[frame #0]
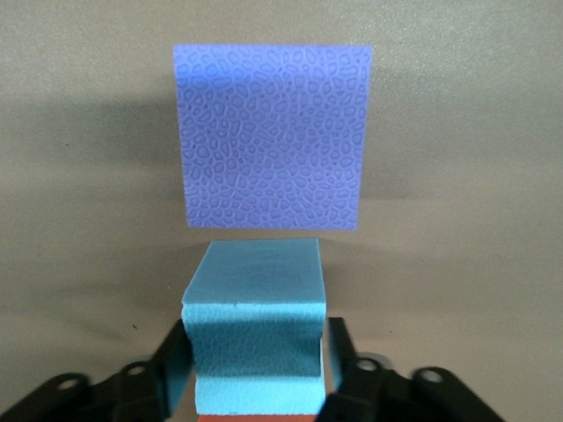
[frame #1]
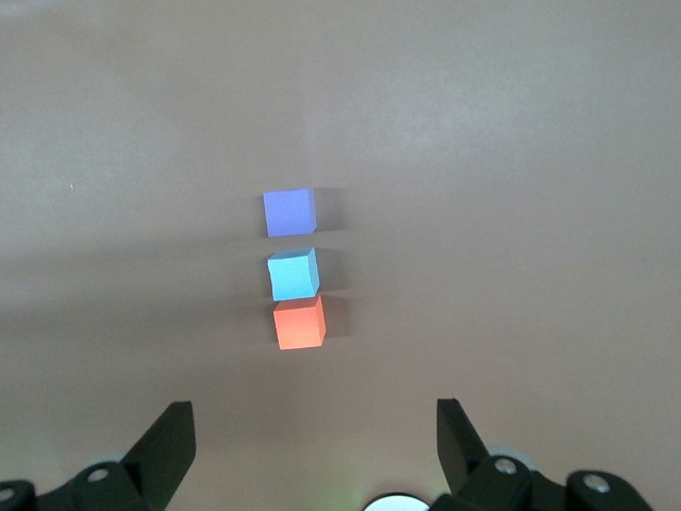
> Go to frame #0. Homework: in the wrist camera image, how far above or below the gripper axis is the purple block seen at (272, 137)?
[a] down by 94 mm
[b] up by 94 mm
b
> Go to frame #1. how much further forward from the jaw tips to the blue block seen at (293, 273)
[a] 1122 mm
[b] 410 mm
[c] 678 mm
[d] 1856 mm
b
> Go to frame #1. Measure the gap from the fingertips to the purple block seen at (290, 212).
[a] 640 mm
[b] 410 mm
b
